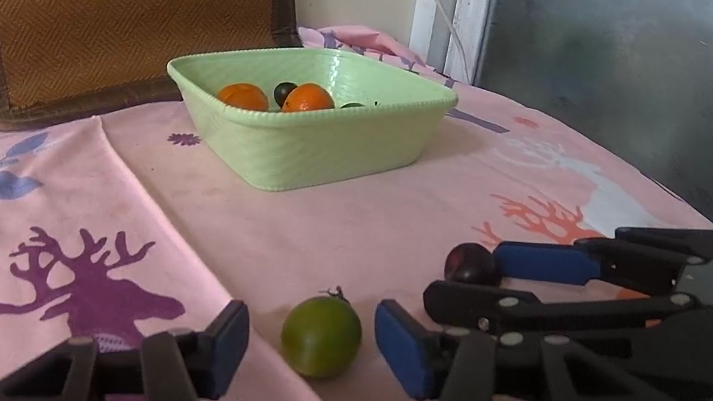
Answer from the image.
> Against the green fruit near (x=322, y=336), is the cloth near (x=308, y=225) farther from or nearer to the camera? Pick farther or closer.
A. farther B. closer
A.
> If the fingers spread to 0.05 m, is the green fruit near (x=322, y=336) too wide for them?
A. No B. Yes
A.
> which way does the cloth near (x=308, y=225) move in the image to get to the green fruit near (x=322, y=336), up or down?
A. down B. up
A.
